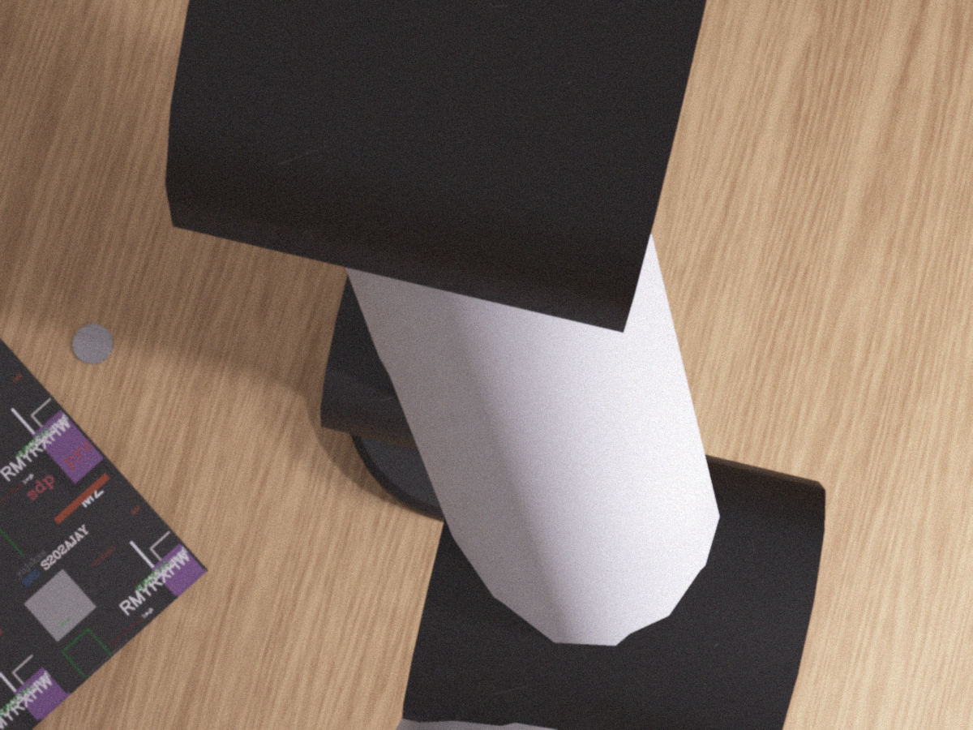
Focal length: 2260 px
Okay, the spot at (623, 135) versus the spot at (923, 148): which one's closer to the camera? Answer: The closer one is the spot at (623, 135).
What distance is the coin at pixel (92, 344) from the camera at? [inches] Roughly is fine. Answer: The depth is 41 in.
Estimate the true distance between the spot at (923, 148) and the spot at (623, 135). [inches] Roughly is fine. Answer: Somewhere around 26 in.
What's the range from the camera to the spot at (105, 516)? [inches] Roughly is fine. Answer: About 40 in from the camera.
